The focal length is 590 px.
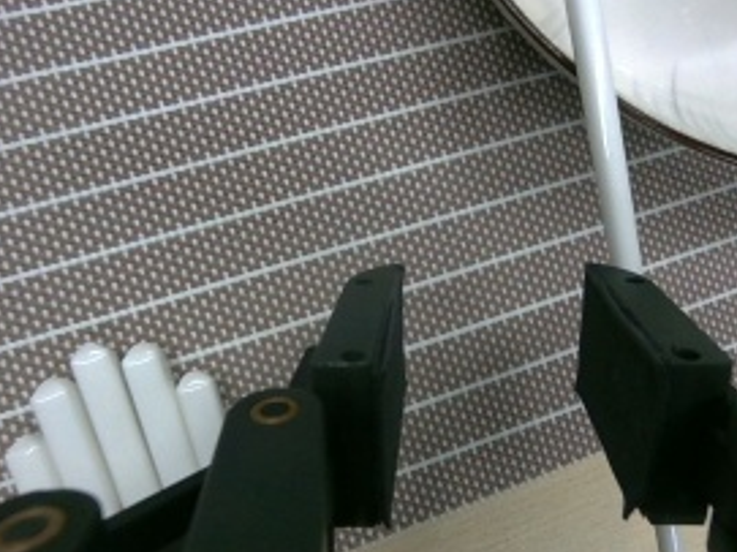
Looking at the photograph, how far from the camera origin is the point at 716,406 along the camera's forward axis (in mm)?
67

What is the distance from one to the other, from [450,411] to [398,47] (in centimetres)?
8.3

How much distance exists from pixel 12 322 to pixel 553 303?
0.113 m

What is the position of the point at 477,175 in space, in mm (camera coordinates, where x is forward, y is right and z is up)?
(133, 25, 23)

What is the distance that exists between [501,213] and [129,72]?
0.085 m

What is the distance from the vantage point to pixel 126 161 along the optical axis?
12.8 cm

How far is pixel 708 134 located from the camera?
115 mm

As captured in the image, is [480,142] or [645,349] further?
[480,142]

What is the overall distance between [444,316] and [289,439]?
71mm

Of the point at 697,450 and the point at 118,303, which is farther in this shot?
the point at 118,303

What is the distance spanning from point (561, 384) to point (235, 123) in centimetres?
9.3

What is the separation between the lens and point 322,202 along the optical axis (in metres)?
0.130

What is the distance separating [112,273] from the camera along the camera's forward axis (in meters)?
0.127

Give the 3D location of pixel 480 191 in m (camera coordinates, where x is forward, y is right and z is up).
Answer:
(0.133, 0.026, 0.019)

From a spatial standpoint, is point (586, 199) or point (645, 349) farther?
point (586, 199)

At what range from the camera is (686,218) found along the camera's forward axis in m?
0.136

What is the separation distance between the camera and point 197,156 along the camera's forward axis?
129 millimetres

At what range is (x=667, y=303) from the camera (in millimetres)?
80

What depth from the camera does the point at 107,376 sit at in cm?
12.0

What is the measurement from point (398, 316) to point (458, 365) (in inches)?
1.77

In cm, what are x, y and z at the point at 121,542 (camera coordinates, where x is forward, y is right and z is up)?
(6.5, -2.6, -2.8)
